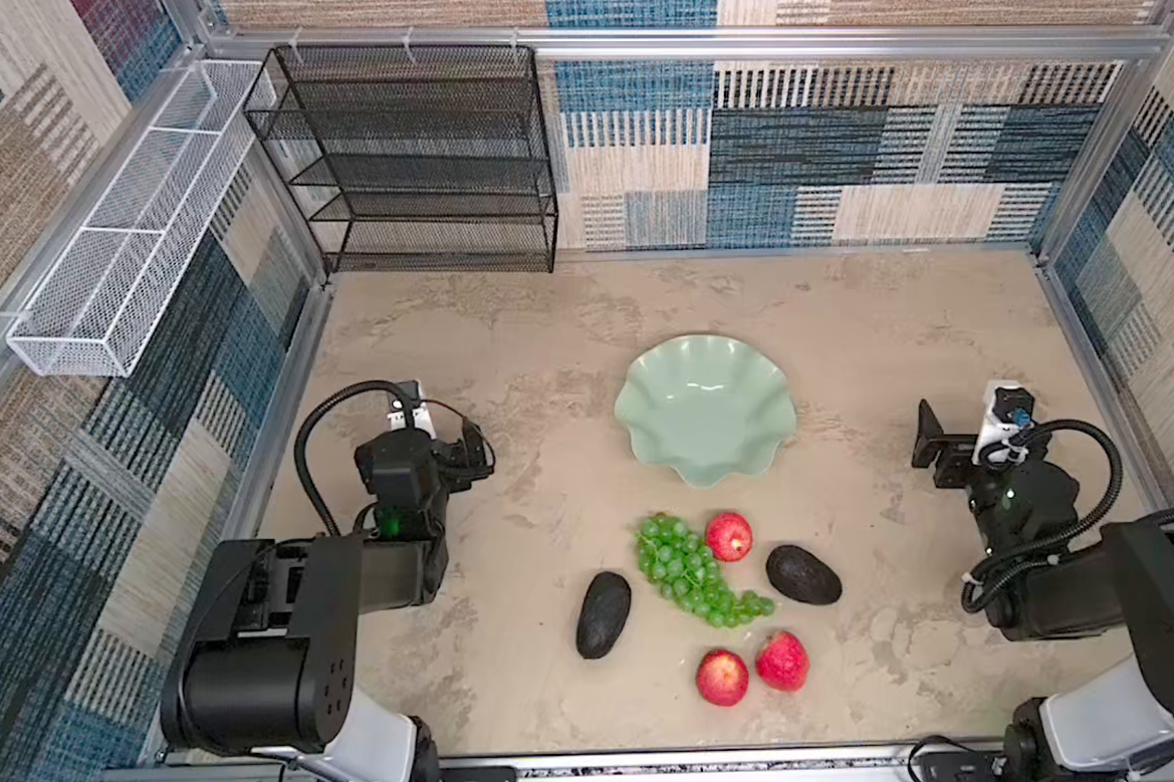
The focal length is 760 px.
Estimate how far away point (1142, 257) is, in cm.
104.3
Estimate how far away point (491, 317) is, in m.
1.163
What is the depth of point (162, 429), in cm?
87.8
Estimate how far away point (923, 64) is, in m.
1.033
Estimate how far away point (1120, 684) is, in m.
0.559
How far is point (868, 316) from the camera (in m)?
1.154
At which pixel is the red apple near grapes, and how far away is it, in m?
(729, 536), 0.878 m
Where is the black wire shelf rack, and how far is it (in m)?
(397, 159), 1.122 m
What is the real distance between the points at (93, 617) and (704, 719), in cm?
63.1
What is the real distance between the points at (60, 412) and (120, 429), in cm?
8.7
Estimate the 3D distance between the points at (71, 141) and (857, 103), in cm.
93.0
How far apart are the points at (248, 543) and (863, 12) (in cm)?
88.8
